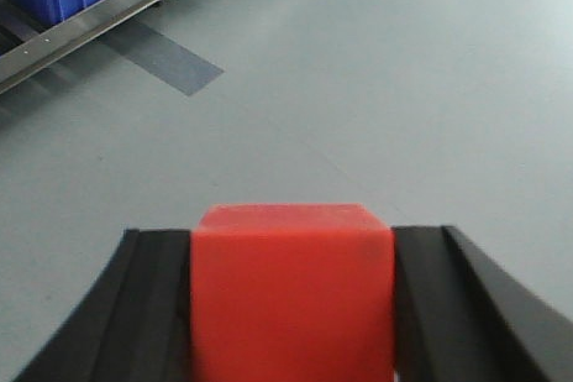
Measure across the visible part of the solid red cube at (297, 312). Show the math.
Real size ≈ 3.5 cm
Opposite edges: (192, 312), (392, 312)
Size in pixels = 392 - 192 = 200 px
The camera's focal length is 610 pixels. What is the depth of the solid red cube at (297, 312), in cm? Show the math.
Depth = focal length × real size / size in pixels = 610 × 3.5 / 200 = 10.7 cm
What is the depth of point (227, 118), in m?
1.515
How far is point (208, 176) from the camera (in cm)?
137.8
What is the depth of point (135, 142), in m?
1.454
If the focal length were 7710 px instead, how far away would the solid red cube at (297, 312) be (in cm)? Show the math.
Depth = focal length × real size / size in pixels = 7710 × 3.5 / 200 = 134.9 cm
